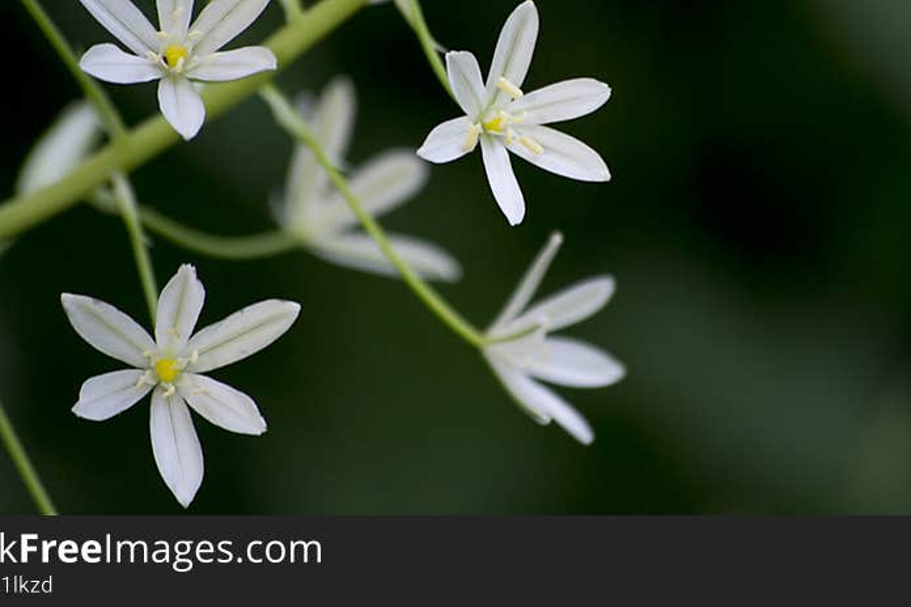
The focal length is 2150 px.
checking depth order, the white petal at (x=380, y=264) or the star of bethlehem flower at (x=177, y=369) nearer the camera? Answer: the star of bethlehem flower
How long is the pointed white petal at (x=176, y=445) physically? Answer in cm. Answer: about 1.3 centimeters
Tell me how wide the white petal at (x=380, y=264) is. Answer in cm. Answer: about 0.6 centimeters
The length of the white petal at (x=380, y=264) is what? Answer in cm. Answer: about 2.1 centimeters
